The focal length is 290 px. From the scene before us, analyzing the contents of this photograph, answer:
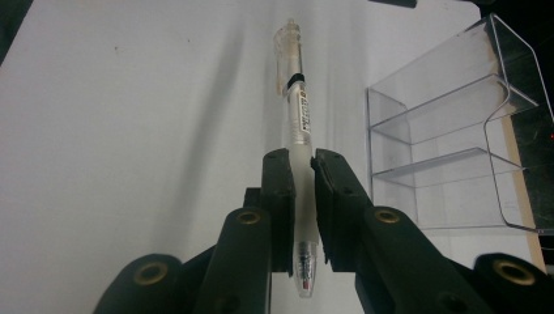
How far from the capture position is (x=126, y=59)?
0.155 meters

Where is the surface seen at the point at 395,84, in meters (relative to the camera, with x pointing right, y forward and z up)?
(0.093, 0.223, 0.057)

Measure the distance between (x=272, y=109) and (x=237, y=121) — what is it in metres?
0.029

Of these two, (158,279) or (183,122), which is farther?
(183,122)

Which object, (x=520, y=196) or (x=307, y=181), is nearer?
(x=307, y=181)

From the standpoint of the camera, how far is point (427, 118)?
18.8cm

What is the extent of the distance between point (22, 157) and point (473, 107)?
22.9 centimetres

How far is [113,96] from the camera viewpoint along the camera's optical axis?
0.146 meters

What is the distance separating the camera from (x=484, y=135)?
155 millimetres

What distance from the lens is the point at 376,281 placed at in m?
0.060

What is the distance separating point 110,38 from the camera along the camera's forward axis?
0.503 ft

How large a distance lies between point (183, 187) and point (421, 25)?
340 millimetres

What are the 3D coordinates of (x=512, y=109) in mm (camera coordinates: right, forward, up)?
(159, 189, 32)

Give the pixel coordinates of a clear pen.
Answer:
[297, 118]

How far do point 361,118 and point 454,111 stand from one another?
7.6 centimetres

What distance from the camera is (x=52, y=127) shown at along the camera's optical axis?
13.0 cm

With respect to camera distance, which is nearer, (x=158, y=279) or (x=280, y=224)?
(x=158, y=279)

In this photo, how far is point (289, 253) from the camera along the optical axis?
0.250 feet
